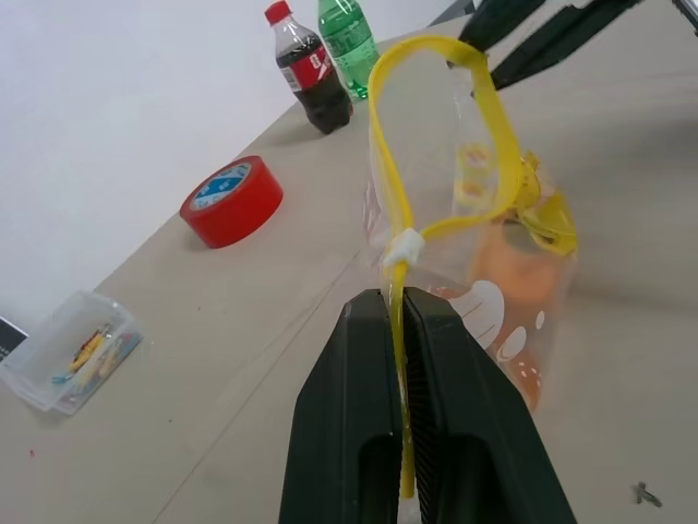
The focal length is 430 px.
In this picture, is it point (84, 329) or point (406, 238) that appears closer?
point (406, 238)

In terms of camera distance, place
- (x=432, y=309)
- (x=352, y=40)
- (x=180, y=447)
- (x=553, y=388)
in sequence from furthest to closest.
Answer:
(x=352, y=40)
(x=180, y=447)
(x=553, y=388)
(x=432, y=309)

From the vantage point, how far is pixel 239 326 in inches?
13.01

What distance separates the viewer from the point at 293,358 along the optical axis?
0.27 m

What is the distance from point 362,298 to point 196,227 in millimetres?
401

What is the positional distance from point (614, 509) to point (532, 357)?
59 mm

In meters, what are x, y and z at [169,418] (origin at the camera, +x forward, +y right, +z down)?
(0.290, -0.122, 0.105)

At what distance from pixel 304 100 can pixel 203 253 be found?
0.722 feet

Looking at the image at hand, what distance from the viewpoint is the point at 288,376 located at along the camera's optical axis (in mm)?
264

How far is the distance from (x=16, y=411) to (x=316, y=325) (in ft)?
1.11

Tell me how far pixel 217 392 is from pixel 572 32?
278 mm

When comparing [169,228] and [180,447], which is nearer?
[180,447]

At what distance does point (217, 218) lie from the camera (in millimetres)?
436

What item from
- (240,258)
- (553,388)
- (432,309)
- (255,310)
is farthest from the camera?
(240,258)

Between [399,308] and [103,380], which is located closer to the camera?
[399,308]

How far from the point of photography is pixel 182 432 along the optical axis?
0.27m

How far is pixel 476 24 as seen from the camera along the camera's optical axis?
168 mm

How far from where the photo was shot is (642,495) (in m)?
0.14

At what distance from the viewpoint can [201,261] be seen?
46.1cm

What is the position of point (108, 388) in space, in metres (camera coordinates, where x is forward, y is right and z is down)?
(0.359, -0.203, 0.104)

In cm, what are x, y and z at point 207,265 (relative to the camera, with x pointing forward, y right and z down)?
(44.2, -14.5, 0.1)

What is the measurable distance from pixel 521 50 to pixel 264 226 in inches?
12.43

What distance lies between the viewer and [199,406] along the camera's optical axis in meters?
0.28
